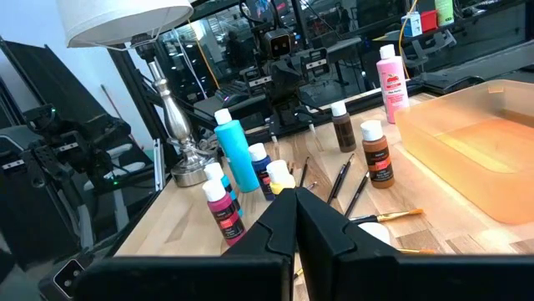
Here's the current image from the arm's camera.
What's the minimum gripper opening that fits around the brown bottle near column 375, row 142?
(a) 0.006 metres (b) 0.014 metres (c) 0.067 metres (d) 0.030 metres
d
So which is further, the yellow bottle near column 282, row 180 or the pink bottle near column 390, row 65?
(a) the yellow bottle (b) the pink bottle
b
Where along the depth axis is the brown bottle near column 375, row 142, counting from the camera?
(a) 0.378 metres (b) 0.734 metres
a
If you measured the brown bottle near column 375, row 142 with a tape, what would you get along its longest side?
(a) 0.159 metres (b) 0.248 metres (c) 0.102 metres
c
